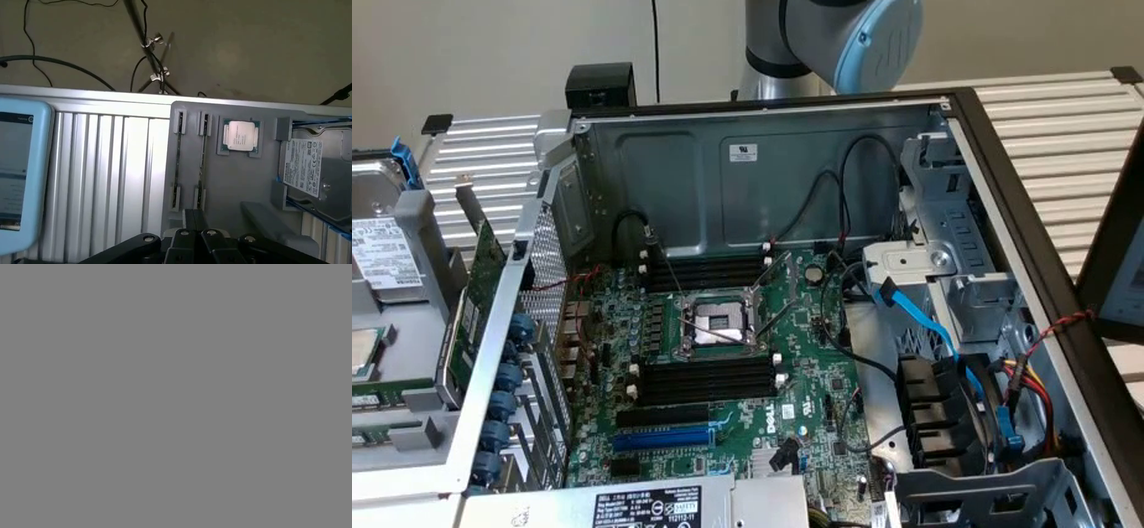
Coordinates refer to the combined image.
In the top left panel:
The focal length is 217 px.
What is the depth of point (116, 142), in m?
0.336
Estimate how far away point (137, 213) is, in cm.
33.4
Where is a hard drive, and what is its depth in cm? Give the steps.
Position in the image: (310, 165)
Edge pixels: (315, 123), (315, 214)
Apparent span = 214 − 123 = 91 px
True span ≈ 10.1 cm
Depth = focal length × true span ÷ apparent span = 217 × 10.1 ÷ 91 = 24.1 cm
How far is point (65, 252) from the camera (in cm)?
33.4
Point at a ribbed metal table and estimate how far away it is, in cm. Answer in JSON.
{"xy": [110, 170], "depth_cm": 33.5}
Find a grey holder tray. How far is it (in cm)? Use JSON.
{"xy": [242, 181], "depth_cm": 32.5}
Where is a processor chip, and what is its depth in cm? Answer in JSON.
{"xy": [240, 135], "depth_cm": 31.2}
